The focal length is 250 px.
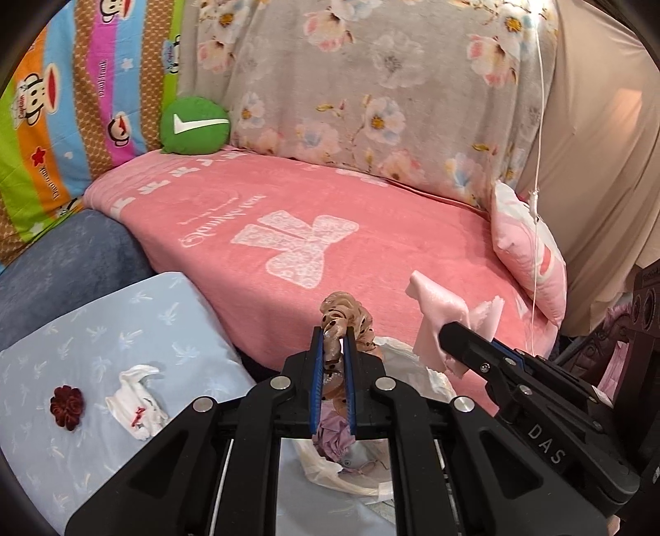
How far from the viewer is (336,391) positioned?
126 mm

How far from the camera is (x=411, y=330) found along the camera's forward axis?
1.329ft

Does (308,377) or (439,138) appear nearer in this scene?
(308,377)

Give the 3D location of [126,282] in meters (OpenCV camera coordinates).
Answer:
(-0.646, 0.041, 0.586)

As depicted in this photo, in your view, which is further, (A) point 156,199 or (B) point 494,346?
(A) point 156,199

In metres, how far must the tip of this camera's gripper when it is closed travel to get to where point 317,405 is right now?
0.057

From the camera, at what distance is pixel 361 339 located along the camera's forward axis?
0.155 metres

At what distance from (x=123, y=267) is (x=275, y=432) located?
0.802m

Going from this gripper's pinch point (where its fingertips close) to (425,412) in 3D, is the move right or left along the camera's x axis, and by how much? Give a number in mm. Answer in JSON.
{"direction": "right", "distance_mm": 27}

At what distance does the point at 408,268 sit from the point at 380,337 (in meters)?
0.203

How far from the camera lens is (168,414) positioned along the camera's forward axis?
0.824ft

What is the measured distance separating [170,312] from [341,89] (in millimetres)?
860

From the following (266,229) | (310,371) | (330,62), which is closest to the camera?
(310,371)

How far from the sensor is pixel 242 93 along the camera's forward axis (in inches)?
33.41

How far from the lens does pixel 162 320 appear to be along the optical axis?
36.8cm

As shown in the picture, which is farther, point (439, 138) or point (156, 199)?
point (439, 138)

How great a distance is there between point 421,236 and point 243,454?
659 mm

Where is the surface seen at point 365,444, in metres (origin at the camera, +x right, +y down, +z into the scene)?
(0.056, 0.336, 0.400)

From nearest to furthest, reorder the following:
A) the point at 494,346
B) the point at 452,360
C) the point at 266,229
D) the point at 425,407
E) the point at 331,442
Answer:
the point at 425,407 < the point at 494,346 < the point at 452,360 < the point at 331,442 < the point at 266,229

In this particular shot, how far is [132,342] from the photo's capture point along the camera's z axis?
313 millimetres

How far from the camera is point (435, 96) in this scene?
2.117 ft

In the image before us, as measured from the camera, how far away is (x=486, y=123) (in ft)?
2.074

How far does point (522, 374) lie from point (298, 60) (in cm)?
105.1

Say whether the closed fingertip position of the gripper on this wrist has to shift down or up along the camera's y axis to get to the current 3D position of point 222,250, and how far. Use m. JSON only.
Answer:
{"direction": "up", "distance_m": 0.072}

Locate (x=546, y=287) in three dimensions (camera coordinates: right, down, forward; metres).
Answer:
(0.573, 0.049, 0.514)

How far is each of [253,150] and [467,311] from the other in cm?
117.0

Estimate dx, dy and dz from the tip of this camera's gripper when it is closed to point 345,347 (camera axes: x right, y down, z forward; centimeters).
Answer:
(0.4, -0.1, -2.3)
